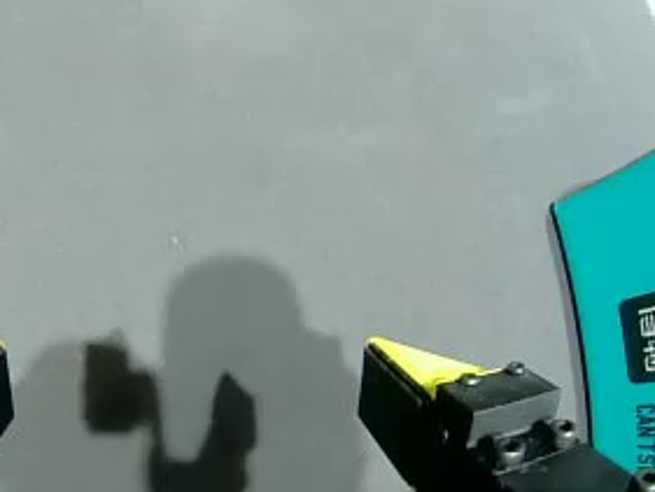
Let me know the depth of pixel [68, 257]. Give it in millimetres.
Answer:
Close to 226 mm.
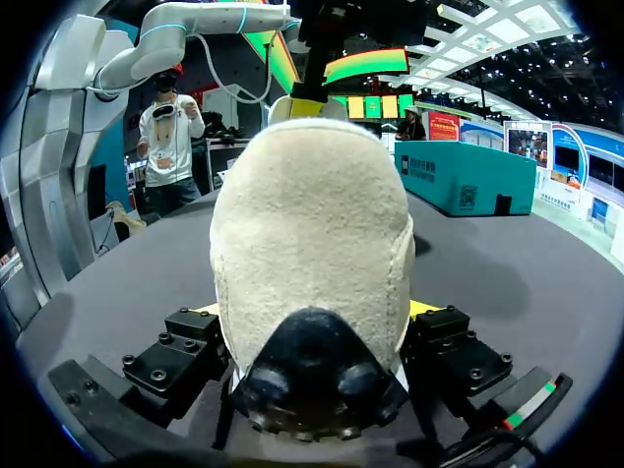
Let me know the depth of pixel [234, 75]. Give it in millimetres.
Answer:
Close to 3751 mm.
